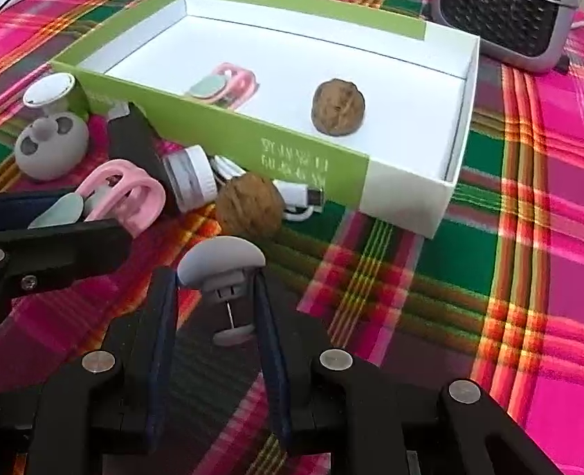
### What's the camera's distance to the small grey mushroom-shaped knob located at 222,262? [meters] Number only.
0.116

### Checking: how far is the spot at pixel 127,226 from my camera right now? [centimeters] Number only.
13.5

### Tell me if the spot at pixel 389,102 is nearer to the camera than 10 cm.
no

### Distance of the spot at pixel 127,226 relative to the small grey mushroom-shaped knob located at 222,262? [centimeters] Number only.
4.1

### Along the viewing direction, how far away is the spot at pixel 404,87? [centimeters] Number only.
25.7

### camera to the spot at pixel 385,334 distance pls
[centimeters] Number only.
16.2

